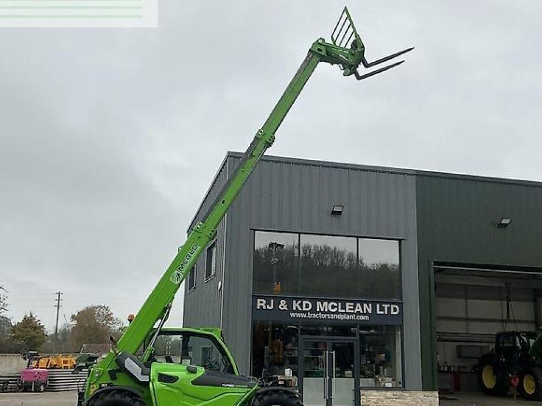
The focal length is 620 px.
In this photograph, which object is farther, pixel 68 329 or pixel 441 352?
pixel 68 329

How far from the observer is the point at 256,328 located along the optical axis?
17.0 m

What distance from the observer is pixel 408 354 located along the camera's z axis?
697 inches

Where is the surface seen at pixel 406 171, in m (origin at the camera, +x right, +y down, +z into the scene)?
(4.15, -0.95, 18.91)

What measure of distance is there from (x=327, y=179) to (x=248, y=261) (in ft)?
11.2

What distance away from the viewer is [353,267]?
1805 centimetres

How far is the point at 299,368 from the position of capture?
16942 mm

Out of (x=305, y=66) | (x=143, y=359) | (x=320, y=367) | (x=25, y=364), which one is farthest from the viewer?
(x=25, y=364)

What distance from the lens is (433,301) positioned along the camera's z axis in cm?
1838

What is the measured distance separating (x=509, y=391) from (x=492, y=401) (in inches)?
109

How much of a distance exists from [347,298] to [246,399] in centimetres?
863

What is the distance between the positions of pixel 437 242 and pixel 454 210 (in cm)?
116

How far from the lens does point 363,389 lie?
17216 millimetres

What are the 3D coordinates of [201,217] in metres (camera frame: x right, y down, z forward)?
(-2.64, 0.55, 23.70)

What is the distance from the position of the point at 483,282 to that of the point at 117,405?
886 inches

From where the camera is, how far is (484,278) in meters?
27.4

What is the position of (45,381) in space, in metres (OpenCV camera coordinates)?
(-9.65, 7.66, 26.48)

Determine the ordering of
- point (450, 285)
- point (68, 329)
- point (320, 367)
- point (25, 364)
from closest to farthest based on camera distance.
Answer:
point (320, 367), point (450, 285), point (25, 364), point (68, 329)

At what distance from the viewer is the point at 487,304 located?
28717mm

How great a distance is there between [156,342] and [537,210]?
14.2 meters

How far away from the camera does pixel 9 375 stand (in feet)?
87.9

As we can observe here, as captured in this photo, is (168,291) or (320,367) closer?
(168,291)
